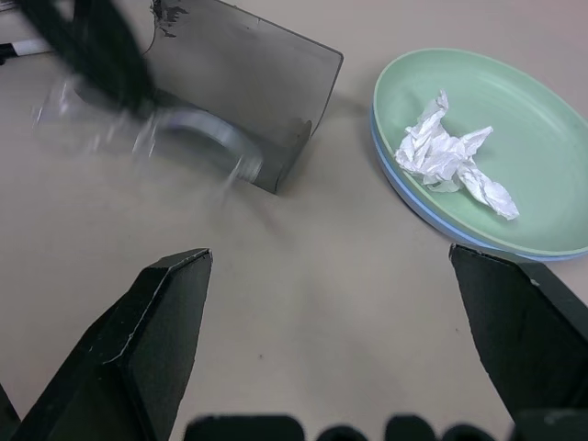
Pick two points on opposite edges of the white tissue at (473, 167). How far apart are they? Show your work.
True size ≈ 6.4 cm
Opposite edges: (417, 125), (510, 196)
Size in the image = √((510 - 417)² + (196 - 125)²) = 117 px
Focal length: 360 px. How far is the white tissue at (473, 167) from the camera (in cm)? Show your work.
Distance = focal length · true size / size in the image = 360 · 6.4 / 117 = 19.7 cm
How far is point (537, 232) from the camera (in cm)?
20.3
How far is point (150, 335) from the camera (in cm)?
6.2
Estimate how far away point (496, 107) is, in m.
0.260
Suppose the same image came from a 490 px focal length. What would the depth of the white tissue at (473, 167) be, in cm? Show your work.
Distance = focal length · true size / size in the image = 490 · 6.4 / 117 = 26.8 cm
